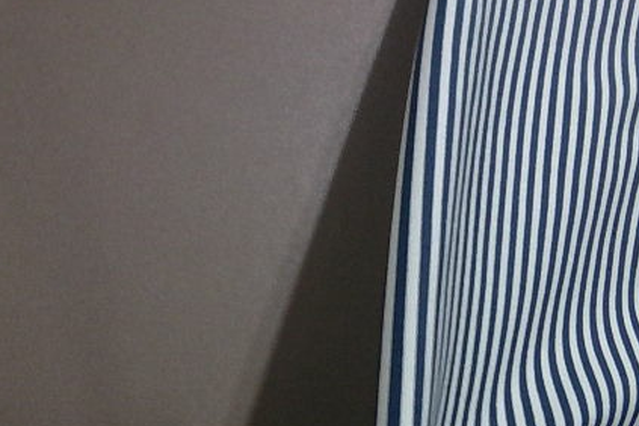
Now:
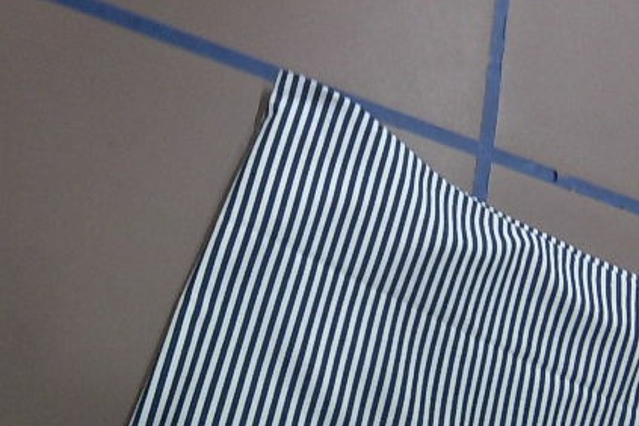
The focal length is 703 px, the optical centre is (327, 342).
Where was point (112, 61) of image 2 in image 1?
out of view
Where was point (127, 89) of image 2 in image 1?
out of view
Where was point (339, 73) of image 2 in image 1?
out of view
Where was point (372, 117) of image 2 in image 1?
out of view
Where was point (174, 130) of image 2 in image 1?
out of view
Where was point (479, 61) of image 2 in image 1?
out of view
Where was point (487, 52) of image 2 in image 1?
out of view
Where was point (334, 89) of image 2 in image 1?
out of view
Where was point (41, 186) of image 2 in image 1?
out of view
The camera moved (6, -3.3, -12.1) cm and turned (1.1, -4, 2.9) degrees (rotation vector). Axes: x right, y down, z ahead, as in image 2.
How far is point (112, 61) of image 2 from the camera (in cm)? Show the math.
Match in image 1: out of view, so can't triangulate
Estimated depth ~ 34.7 cm
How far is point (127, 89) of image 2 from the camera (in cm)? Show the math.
Match in image 1: out of view, so can't triangulate
Estimated depth ~ 34.6 cm
